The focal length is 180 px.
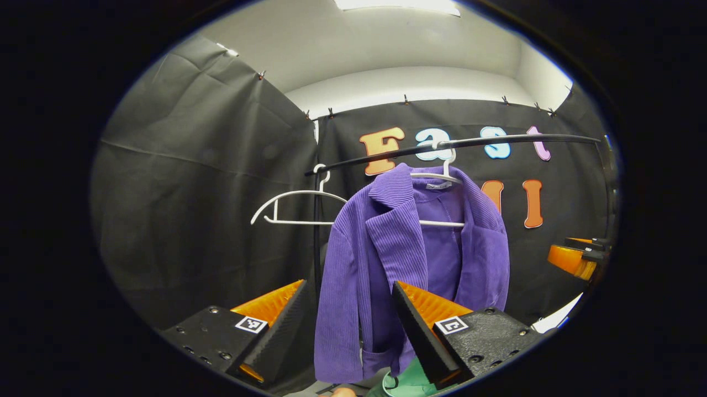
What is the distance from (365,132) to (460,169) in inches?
24.64

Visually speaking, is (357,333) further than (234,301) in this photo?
No

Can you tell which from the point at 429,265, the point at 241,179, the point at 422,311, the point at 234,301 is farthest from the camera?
the point at 241,179

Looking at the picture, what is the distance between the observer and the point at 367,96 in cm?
203.4

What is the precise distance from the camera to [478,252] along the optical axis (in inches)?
9.34

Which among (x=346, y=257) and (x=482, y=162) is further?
(x=482, y=162)

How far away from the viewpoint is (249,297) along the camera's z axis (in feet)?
1.472

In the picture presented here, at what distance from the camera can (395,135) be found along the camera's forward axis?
0.953m

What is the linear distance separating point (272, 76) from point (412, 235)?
10.180 ft

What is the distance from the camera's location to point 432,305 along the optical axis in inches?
3.71

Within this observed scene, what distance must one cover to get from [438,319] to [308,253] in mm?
888

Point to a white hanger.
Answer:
(442, 176)

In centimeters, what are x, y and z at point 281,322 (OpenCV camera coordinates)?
(-4.2, 8.1, 7.4)

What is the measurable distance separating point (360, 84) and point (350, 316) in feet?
9.477

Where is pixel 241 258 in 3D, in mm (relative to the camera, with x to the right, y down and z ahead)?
(-367, 216, 472)

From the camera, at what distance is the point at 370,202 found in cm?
25.7

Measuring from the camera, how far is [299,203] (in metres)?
0.897

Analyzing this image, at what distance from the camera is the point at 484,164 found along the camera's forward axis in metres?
0.722

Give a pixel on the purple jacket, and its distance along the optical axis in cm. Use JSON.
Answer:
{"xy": [386, 259], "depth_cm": 22.3}
